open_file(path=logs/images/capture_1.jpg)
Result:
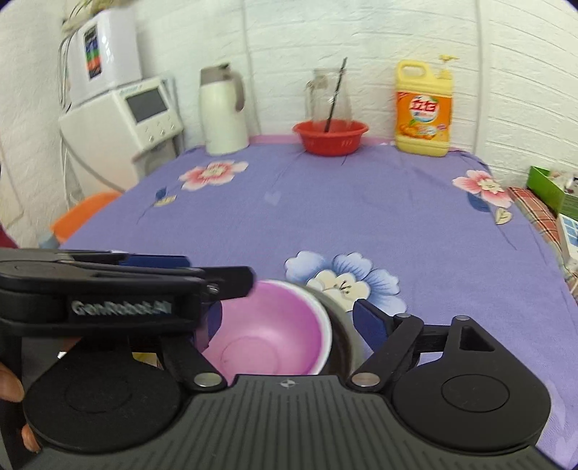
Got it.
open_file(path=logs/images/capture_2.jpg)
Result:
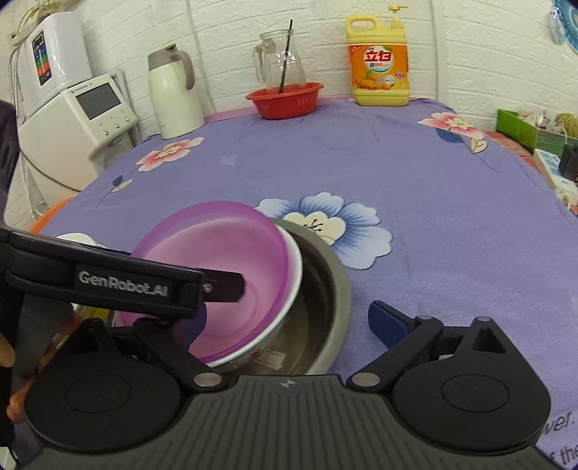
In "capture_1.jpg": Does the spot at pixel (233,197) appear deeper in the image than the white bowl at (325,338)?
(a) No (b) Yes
(b)

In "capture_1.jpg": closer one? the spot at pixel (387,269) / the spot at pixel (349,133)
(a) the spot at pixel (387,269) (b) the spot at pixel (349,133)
(a)

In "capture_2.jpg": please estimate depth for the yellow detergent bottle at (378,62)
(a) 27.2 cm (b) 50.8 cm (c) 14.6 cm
(b)

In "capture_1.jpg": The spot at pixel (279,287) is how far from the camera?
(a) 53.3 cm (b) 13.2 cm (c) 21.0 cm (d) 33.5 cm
(c)

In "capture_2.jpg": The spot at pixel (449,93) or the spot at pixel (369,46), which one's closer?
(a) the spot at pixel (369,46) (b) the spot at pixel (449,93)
(a)

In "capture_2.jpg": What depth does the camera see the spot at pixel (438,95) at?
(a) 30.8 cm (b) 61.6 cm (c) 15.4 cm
(b)

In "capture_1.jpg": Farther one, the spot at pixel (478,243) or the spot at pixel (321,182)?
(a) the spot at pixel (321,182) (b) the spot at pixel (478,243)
(a)

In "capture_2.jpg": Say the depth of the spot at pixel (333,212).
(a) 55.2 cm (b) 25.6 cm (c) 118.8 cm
(b)

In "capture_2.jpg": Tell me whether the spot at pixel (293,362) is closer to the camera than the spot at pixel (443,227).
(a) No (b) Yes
(b)

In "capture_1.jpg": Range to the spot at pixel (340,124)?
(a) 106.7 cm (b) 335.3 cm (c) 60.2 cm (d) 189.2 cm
(c)

